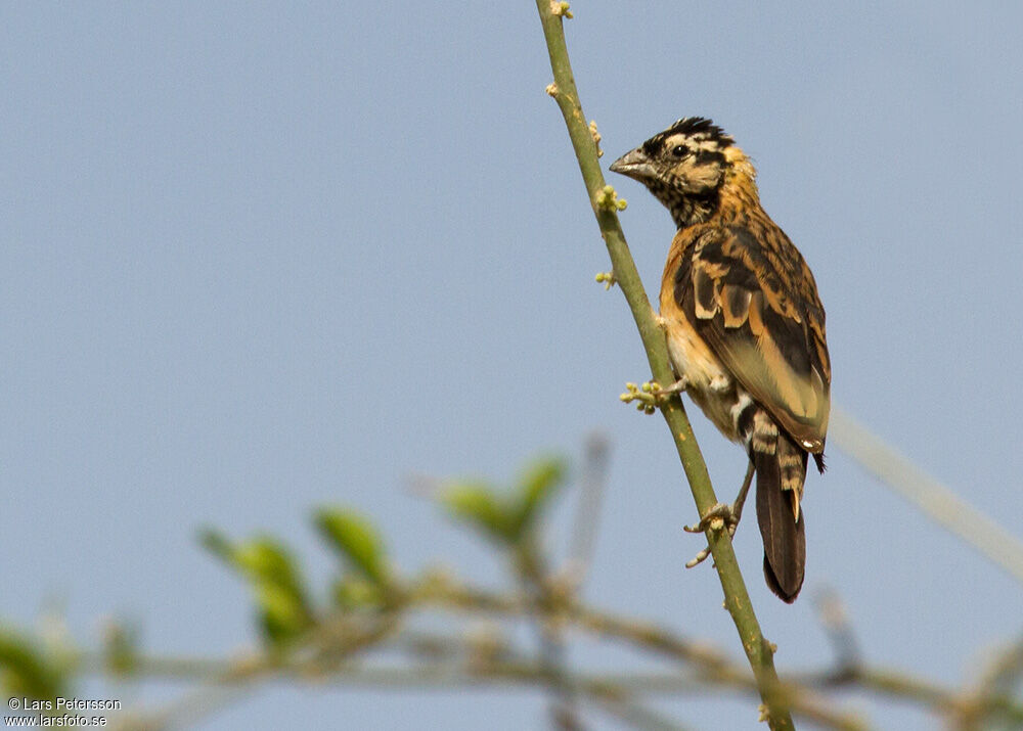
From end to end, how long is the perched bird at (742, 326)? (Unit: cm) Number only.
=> 12.3
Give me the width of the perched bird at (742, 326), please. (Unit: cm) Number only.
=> 4.0
